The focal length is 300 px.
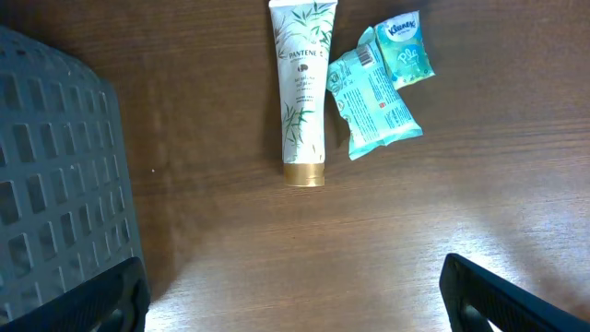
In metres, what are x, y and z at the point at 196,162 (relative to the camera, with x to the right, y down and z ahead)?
(-0.124, -0.005, 0.375)

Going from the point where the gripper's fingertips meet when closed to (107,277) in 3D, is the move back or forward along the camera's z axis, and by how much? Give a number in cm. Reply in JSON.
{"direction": "back", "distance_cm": 1.8}

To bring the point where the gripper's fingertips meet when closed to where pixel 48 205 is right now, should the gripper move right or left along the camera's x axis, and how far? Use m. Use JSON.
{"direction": "left", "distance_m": 0.183}

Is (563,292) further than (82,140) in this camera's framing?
Yes

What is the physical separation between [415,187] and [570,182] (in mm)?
201

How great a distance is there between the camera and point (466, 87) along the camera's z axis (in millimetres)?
363

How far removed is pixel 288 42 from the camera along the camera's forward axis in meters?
0.328

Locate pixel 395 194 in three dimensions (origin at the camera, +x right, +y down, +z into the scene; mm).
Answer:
(128, 35, 383)

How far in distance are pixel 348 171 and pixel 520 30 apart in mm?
264

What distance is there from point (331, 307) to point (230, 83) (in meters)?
0.322

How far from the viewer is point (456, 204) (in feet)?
1.266

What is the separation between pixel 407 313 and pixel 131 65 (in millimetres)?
481

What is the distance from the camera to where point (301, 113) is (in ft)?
1.052

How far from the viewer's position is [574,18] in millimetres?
351

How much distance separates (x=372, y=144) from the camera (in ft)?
1.112

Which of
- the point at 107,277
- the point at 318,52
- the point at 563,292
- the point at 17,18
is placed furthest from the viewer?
the point at 563,292

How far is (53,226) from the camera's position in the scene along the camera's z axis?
0.734ft

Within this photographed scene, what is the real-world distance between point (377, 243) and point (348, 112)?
0.587 ft

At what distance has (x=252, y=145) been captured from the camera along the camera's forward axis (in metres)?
0.373

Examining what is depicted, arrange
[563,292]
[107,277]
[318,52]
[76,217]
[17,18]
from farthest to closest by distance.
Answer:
1. [563,292]
2. [17,18]
3. [318,52]
4. [76,217]
5. [107,277]

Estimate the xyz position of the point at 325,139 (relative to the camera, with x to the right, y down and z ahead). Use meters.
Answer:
(0.037, -0.033, 0.372)

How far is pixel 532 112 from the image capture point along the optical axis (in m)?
0.368

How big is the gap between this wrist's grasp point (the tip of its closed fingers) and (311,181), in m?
0.234

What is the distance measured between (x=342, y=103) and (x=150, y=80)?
0.231 m

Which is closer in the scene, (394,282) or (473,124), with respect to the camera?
(473,124)

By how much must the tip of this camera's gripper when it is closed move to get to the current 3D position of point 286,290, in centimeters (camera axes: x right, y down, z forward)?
(-1.2, 13.3, 30.7)
